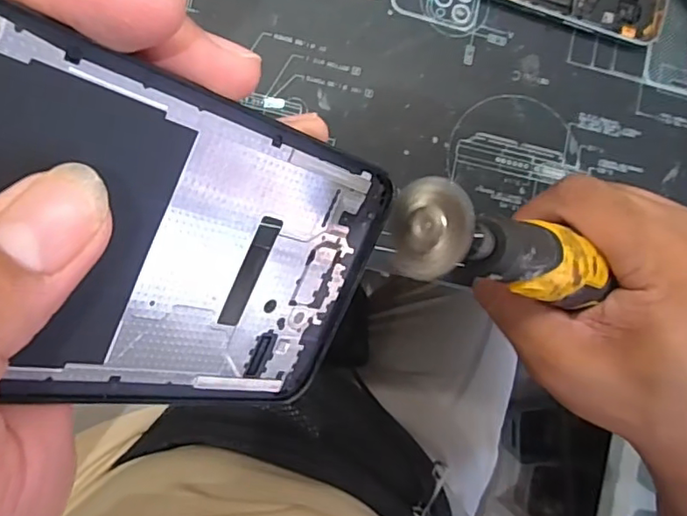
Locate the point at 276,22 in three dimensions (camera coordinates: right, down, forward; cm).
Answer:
(-3.2, -11.3, 26.3)

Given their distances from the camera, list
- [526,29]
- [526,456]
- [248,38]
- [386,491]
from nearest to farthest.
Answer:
[248,38] < [526,29] < [386,491] < [526,456]

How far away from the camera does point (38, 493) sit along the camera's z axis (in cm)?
11.4

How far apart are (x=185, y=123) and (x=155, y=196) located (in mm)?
17

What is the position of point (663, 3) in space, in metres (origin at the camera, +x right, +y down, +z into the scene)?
(0.167, -0.134, 0.304)

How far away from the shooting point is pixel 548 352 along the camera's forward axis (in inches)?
8.74

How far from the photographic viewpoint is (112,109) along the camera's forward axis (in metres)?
0.106

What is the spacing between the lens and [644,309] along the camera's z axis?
20.9cm

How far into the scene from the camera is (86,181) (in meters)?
0.100

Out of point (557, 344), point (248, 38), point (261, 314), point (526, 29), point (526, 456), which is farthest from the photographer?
point (526, 456)

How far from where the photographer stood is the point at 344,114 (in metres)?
0.274

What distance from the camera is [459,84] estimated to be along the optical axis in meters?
0.287

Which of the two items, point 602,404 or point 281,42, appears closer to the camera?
point 602,404

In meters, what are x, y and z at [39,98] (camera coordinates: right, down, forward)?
(-0.055, -0.029, 0.096)

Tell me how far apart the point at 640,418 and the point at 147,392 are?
182mm

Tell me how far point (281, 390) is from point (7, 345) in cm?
9.1

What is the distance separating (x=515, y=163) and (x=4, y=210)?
25.3cm

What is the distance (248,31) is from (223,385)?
0.176 m

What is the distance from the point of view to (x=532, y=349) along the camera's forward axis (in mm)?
224

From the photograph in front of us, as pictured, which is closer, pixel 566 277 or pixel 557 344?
pixel 566 277

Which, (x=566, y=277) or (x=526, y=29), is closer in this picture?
(x=566, y=277)

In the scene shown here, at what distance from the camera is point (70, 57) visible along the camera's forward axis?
96mm

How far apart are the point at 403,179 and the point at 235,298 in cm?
15.4
